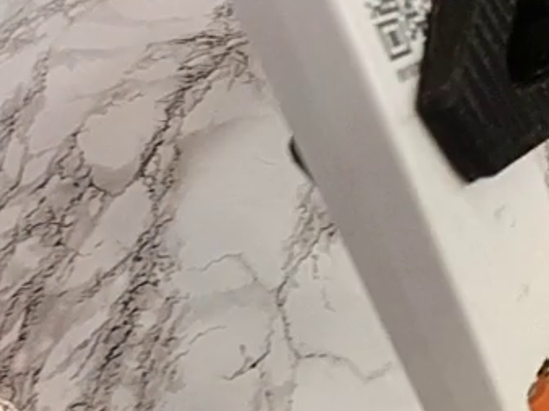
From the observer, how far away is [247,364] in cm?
26.0

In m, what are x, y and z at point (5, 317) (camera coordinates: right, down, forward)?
(-0.134, 0.051, 0.247)

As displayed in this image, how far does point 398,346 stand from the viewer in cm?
7.9

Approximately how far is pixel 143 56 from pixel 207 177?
116mm

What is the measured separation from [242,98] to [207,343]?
0.17 meters

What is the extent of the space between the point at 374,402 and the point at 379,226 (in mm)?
214

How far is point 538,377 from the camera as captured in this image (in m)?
0.08

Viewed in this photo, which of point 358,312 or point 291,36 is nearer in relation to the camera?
point 291,36

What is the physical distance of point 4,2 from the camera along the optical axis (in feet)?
1.25

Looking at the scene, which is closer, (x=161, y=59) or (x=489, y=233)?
(x=489, y=233)

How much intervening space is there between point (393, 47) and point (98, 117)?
0.30m

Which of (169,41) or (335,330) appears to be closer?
(335,330)

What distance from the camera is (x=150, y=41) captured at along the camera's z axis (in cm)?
38.4

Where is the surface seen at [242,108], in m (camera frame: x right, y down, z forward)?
(-0.022, -0.064, 0.362)

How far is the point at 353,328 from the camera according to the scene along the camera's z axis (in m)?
0.28

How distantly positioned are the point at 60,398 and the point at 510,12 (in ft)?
0.78

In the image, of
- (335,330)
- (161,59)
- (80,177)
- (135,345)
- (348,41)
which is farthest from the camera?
(161,59)

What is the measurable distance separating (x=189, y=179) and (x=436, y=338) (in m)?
0.26

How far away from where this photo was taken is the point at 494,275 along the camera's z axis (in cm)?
7.3

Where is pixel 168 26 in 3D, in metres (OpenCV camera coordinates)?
(-0.083, -0.134, 0.397)

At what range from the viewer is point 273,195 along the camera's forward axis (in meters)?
0.32

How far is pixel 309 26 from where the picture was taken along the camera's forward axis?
0.210 feet

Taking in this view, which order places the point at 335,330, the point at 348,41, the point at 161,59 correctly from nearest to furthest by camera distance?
1. the point at 348,41
2. the point at 335,330
3. the point at 161,59
